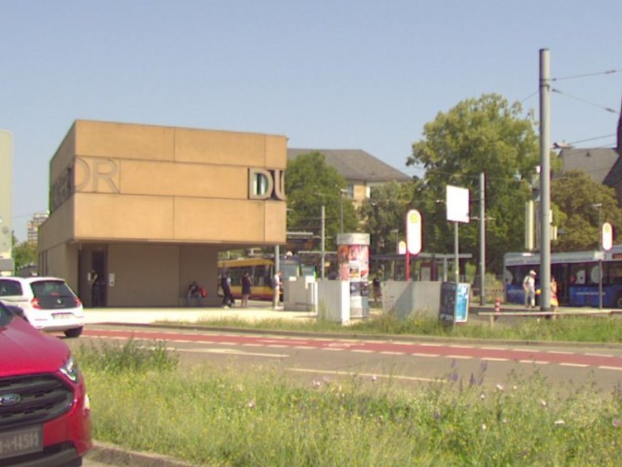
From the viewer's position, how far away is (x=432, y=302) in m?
20.3

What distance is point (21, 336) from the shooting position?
5493mm

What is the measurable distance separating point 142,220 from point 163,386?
85.6 ft

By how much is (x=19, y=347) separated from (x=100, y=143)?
29623mm

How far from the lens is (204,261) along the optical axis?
39176 mm

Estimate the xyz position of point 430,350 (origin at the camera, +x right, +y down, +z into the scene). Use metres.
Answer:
(2.37, 2.28, 16.48)

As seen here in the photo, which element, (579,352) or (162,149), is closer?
(579,352)

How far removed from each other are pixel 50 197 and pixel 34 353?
132 feet

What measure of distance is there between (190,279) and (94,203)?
23.2 feet

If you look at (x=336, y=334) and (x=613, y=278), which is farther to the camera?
(x=613, y=278)

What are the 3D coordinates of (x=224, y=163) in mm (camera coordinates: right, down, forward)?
(-3769, -2922, 35650)

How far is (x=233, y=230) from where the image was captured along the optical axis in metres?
35.6

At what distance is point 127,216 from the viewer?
111 feet

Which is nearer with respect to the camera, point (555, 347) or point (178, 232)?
point (555, 347)

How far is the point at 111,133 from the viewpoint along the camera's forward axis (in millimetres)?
33853

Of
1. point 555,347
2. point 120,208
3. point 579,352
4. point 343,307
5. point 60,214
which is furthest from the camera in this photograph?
point 60,214

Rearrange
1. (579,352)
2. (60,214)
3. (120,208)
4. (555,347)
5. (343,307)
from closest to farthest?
(579,352)
(555,347)
(343,307)
(120,208)
(60,214)

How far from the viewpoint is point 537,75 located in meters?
21.1

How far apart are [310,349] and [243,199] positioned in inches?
768

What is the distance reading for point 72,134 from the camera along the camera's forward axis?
33839 millimetres

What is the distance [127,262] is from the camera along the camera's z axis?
122ft

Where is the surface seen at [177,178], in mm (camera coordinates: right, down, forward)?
(-5650, -2239, 34838)

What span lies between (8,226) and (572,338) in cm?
1179
